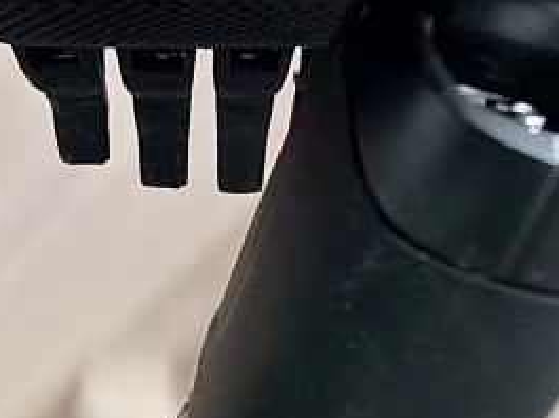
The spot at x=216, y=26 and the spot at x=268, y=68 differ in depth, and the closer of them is the spot at x=216, y=26.
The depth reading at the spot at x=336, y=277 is seven centimetres.
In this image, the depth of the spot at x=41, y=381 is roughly thirty-six centimetres.
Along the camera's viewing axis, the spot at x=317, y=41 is eight centimetres out.
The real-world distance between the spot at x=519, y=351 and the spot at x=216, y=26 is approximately five centimetres.
